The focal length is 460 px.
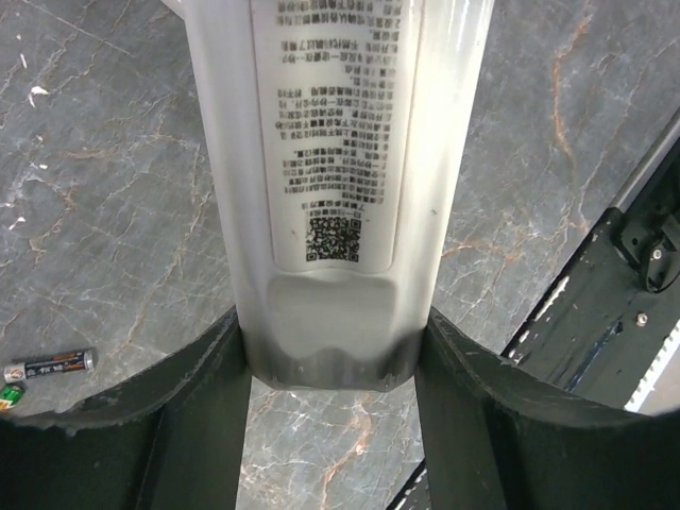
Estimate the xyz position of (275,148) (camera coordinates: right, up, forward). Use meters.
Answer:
(-0.012, 0.019, 0.082)

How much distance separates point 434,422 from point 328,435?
0.198 m

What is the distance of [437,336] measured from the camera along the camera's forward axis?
11.3 cm

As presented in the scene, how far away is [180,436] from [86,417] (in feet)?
0.053

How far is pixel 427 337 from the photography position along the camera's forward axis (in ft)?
0.394

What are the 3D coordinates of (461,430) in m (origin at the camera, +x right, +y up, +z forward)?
(0.024, -0.035, 0.091)

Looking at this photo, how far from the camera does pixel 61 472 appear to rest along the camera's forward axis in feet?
0.156

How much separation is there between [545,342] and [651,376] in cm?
11.2

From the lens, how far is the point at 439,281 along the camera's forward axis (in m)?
0.325

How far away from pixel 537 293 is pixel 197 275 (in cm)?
24.8

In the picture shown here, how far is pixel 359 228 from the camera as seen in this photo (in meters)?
0.093

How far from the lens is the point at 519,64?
1.155 ft

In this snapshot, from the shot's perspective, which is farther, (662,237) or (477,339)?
(662,237)

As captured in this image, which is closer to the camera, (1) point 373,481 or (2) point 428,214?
(2) point 428,214

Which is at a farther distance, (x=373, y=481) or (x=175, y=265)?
(x=373, y=481)

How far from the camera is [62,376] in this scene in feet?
0.825

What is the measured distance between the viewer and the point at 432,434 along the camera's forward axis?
11.8 cm
